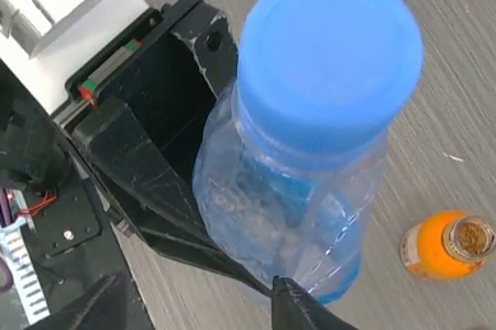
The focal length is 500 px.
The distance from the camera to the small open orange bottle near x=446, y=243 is 431 millimetres.
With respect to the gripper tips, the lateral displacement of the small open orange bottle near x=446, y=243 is 211 millimetres right.
